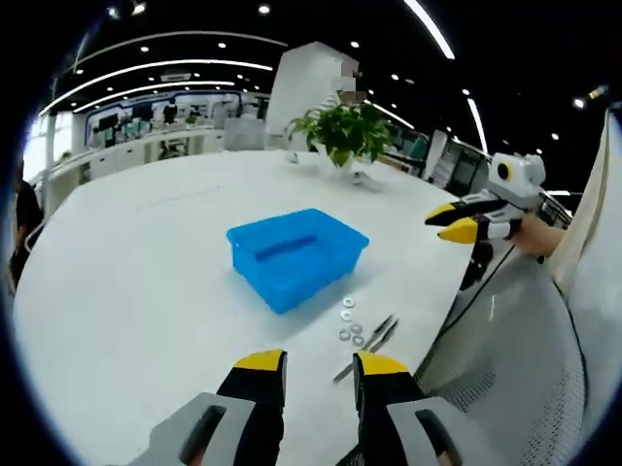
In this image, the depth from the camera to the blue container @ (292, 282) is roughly 203 mm.
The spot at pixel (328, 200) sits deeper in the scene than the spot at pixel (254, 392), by 500 mm.
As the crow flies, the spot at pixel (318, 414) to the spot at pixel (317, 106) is 3316 mm.
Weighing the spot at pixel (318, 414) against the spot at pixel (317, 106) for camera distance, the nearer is the spot at pixel (318, 414).
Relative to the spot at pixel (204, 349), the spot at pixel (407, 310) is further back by 110 mm.
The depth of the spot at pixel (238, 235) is 254 mm.
